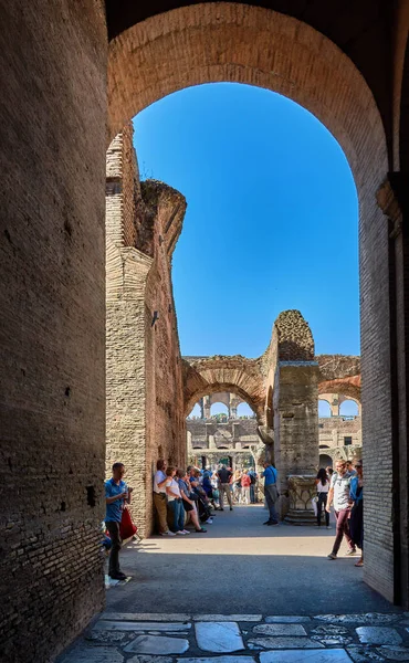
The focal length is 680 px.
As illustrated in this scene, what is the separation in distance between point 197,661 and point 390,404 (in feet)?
10.5

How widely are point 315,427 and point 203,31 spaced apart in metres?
10.8

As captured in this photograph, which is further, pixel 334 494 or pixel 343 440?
pixel 343 440

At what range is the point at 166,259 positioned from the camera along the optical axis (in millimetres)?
18172

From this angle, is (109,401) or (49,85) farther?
(109,401)

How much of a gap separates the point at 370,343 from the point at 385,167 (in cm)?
196

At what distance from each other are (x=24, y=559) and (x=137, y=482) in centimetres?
756

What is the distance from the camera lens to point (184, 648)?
197 inches

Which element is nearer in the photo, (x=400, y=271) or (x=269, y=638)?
(x=269, y=638)

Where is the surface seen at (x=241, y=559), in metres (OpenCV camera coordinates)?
(0.51, 3.16, 9.42)

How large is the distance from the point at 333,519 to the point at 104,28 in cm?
1326

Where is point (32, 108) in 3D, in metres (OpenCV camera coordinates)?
(-1.16, -1.50, 4.60)

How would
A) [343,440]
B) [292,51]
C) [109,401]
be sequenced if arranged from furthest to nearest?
1. [343,440]
2. [109,401]
3. [292,51]

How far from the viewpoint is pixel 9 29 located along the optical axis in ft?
13.8

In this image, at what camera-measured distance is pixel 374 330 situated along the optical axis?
7.61 metres

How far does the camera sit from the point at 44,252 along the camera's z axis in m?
4.80

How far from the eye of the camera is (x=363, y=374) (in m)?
8.14

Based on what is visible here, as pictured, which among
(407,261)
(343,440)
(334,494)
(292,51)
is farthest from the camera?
(343,440)

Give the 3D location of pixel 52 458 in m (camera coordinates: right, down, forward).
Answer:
(-1.08, 0.90, 4.83)

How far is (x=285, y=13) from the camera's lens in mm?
7406

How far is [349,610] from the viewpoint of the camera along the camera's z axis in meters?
6.21

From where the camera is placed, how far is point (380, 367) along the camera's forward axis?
23.8 ft

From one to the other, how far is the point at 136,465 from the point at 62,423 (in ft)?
22.2
